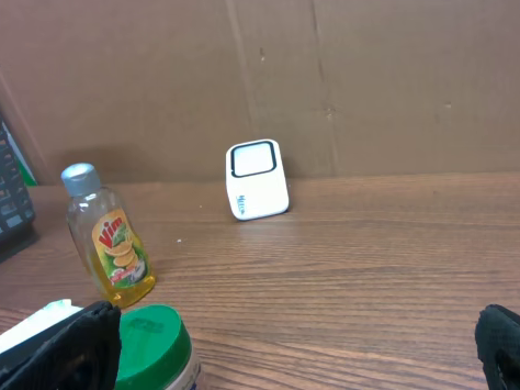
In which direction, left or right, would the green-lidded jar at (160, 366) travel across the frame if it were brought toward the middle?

right

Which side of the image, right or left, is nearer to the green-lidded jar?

left

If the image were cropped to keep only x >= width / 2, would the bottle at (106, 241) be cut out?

yes

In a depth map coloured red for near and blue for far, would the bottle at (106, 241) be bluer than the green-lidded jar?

yes

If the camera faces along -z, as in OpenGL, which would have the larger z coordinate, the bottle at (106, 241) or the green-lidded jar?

the green-lidded jar

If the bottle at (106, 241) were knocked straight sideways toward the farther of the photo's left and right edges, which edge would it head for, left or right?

right

